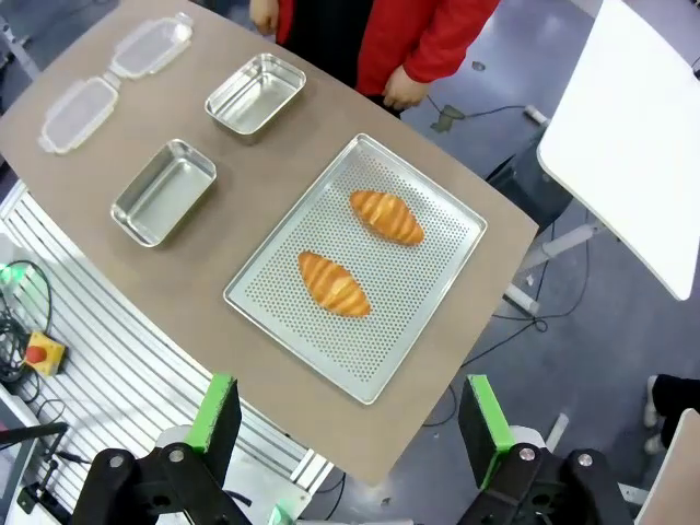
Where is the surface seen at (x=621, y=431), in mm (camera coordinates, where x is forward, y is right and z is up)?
(1594, 1403, -834)

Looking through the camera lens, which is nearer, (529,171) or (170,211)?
(170,211)

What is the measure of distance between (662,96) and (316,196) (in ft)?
4.135

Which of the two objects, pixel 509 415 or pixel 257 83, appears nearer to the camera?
pixel 257 83

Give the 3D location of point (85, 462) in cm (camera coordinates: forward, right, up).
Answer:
(65.1, -57.6, -41.6)

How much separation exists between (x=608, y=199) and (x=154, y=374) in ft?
3.587

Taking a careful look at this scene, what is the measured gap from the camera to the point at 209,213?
673 mm

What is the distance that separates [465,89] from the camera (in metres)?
1.925

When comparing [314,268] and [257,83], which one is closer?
[314,268]

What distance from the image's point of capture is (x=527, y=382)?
5.266 ft

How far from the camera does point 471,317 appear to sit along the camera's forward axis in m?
0.692

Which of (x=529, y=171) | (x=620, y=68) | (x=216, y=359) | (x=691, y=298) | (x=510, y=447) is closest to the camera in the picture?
(x=510, y=447)

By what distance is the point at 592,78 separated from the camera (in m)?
0.909

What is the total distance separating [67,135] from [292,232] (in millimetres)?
565

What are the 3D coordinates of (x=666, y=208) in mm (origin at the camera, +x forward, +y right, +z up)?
(838, 872, 172)

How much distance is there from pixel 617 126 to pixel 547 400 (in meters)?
1.239

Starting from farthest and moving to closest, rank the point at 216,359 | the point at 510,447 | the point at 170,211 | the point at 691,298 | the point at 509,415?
1. the point at 691,298
2. the point at 509,415
3. the point at 170,211
4. the point at 216,359
5. the point at 510,447

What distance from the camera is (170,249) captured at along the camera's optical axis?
25.53 inches

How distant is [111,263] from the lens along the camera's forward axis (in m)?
0.628

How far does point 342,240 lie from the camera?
0.693 meters

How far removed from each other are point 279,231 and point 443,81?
1670 mm

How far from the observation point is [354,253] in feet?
2.264

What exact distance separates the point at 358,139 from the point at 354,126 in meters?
0.036
